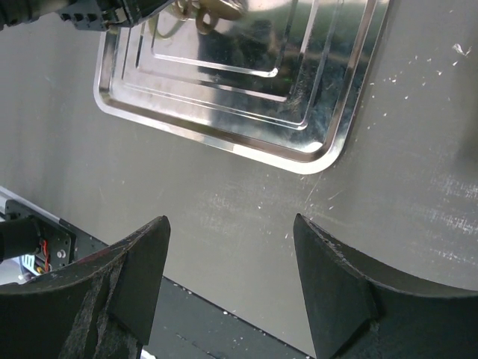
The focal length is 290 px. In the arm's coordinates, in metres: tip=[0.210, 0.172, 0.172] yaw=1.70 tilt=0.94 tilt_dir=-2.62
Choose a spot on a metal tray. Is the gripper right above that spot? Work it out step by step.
Metal tray: pixel (263, 89)
Where the gripper would land: (309, 198)
Gap right in the picture: about -0.048 m
Gap up in the picture: about 0.113 m
Picture right, in the arm's axes = (cos(yaw), sin(yaw)) = (cos(1.70), sin(1.70)) = (-0.129, 0.992)
Picture up, in the arm's axes = (-sin(yaw), cos(yaw)) = (-0.992, -0.129)
Move = gap right * picture right + gap up * picture up = -0.048 * (-0.129, 0.992) + 0.113 * (-0.992, -0.129) = (-0.106, -0.062) m
New position = tip + move = (0.210, 0.172) + (-0.106, -0.062) = (0.104, 0.110) m
Length of the move = sqrt((-0.106)^2 + (-0.062)^2) = 0.123 m
Lined up (within 0.02 m)? 0.123 >= 0.02, so no
